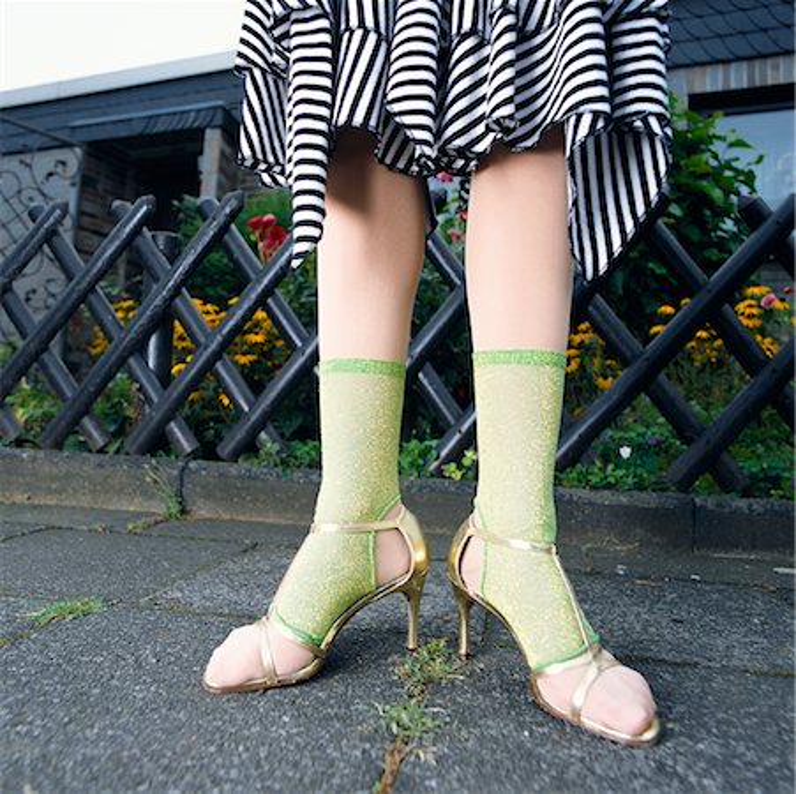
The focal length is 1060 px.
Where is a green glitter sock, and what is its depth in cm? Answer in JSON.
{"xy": [523, 496], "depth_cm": 89.2}
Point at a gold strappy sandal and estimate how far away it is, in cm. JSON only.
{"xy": [553, 669], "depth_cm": 84.2}
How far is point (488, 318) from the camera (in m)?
0.913
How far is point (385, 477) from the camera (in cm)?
95.6
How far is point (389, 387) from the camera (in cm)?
95.2
